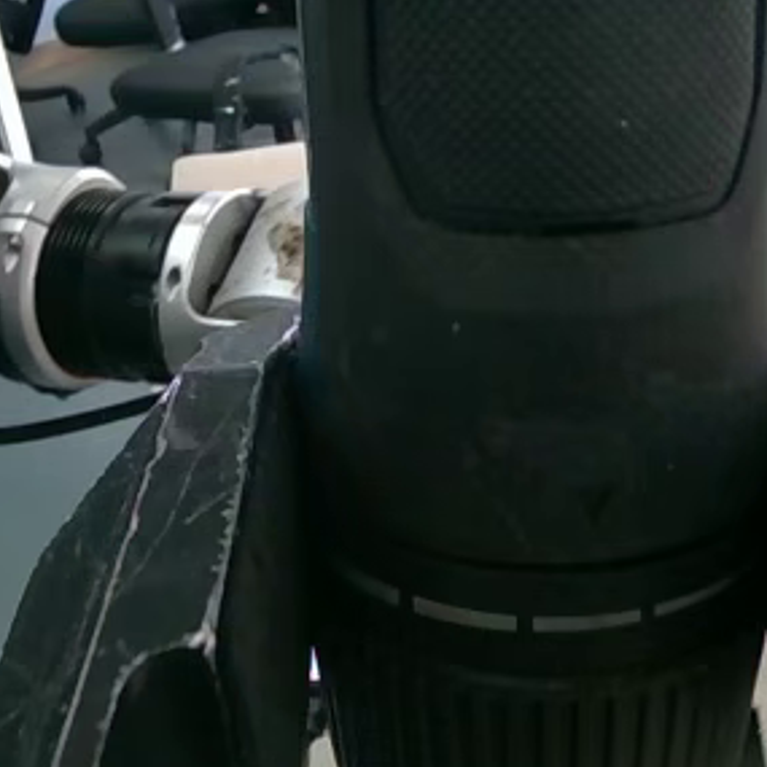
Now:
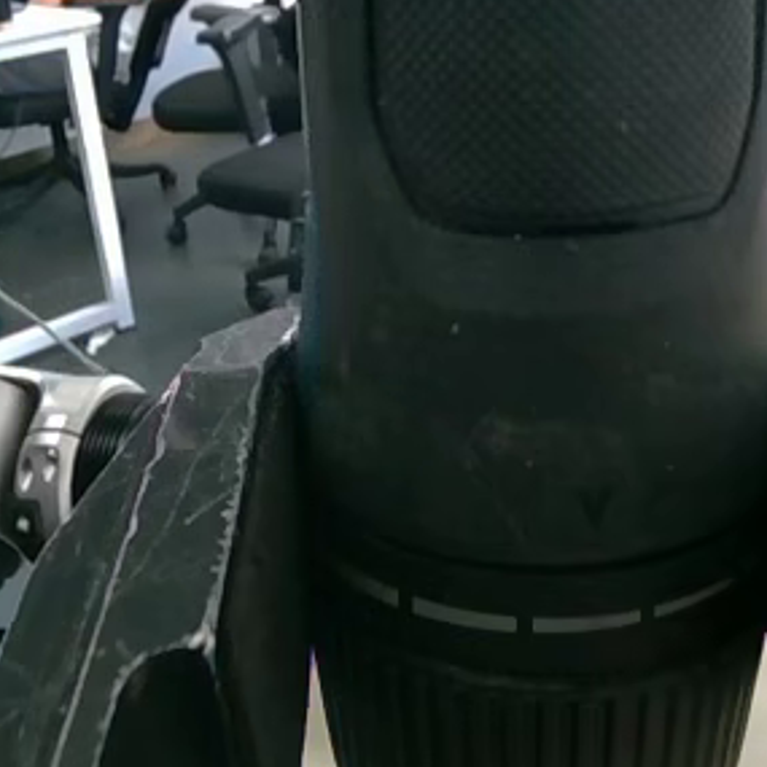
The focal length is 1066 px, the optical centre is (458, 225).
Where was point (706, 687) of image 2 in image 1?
on the gripper
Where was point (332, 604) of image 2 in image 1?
on the gripper
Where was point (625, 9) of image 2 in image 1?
on the gripper
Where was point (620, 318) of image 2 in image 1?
on the gripper
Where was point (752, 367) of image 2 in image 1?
on the gripper
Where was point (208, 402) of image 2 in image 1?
on the gripper
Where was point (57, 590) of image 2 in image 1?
on the gripper
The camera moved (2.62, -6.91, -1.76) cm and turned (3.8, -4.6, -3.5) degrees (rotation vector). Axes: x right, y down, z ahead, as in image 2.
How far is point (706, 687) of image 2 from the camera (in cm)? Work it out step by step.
Same point in image 1: it moves with the camera, so can't triangulate
Depth by eye ≈ 7.9 cm
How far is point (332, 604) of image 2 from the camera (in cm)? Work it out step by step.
Same point in image 1: it moves with the camera, so can't triangulate
Depth by eye ≈ 8.1 cm
